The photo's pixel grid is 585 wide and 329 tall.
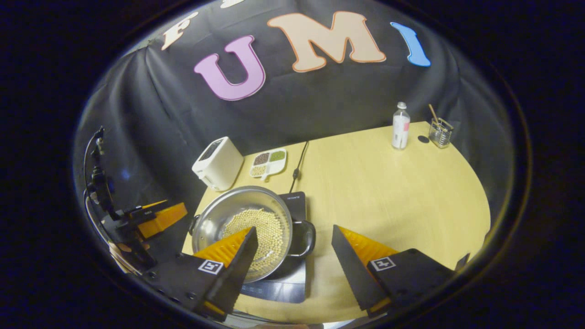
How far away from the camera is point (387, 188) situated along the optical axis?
32.8 centimetres

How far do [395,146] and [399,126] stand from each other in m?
0.097

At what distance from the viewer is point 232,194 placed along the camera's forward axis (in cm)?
34.8

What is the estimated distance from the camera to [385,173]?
36.8cm

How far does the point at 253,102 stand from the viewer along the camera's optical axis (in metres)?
0.496

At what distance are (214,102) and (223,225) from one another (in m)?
0.526

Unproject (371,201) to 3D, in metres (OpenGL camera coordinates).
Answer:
(0.193, -0.094, -0.315)

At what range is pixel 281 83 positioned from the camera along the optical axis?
440 millimetres

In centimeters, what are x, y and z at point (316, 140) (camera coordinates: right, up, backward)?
(10.0, 13.2, -59.8)

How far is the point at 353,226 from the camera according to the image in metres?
0.287

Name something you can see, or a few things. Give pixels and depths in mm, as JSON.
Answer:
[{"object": "pot", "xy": [215, 219], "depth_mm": 344}, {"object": "toaster", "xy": [218, 163], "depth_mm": 537}]

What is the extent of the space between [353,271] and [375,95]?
611mm

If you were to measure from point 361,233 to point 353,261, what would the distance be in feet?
0.766

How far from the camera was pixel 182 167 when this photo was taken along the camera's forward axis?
2.141 ft

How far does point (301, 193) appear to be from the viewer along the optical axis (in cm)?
37.7

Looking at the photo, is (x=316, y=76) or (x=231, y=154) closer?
(x=316, y=76)

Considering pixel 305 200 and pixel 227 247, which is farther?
pixel 305 200

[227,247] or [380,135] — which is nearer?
[227,247]
